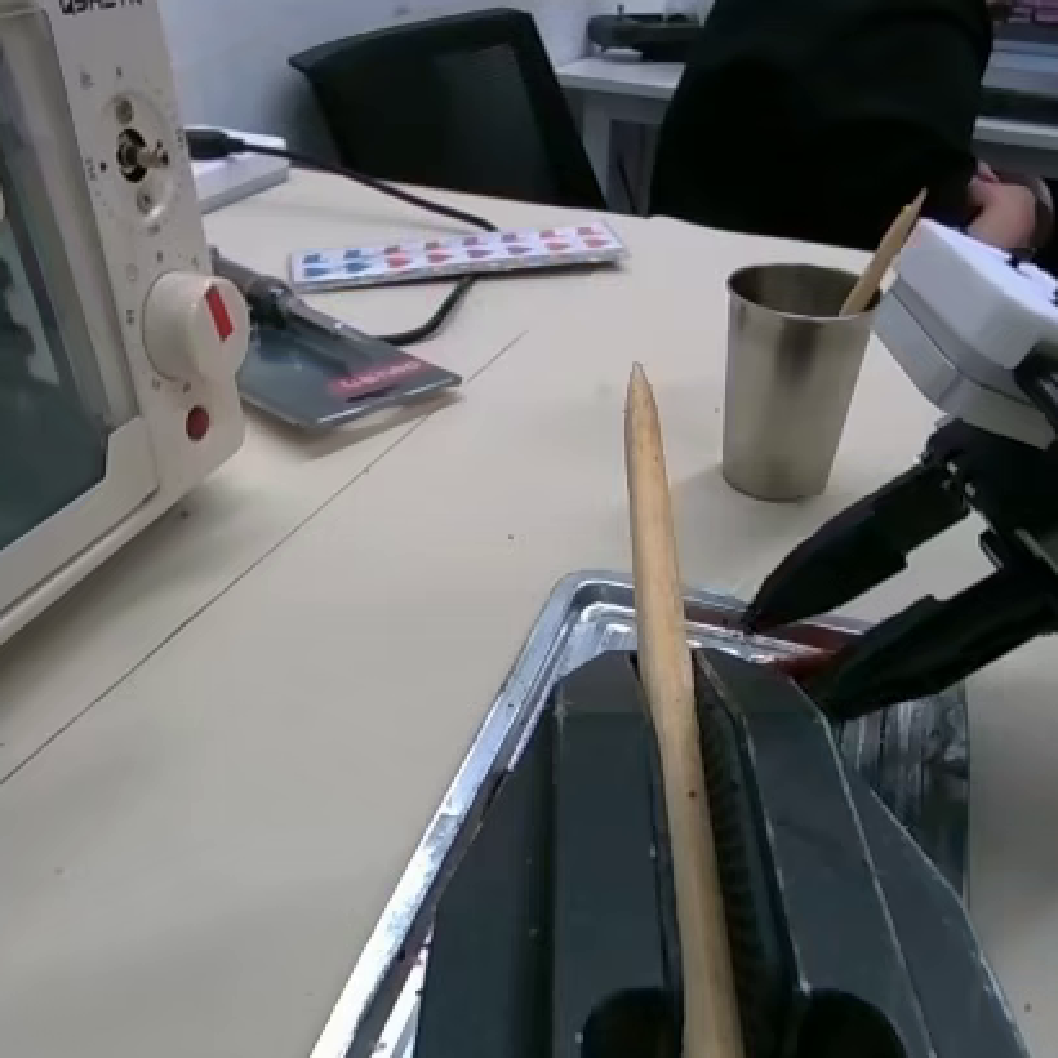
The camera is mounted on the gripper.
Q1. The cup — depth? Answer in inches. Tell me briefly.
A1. Close to 16.4 inches.

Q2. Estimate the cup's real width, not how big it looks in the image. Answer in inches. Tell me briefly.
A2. About 2.1 inches, judging by the image.

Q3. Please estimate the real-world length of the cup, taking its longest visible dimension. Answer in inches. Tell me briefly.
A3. Probably 4.3 inches.

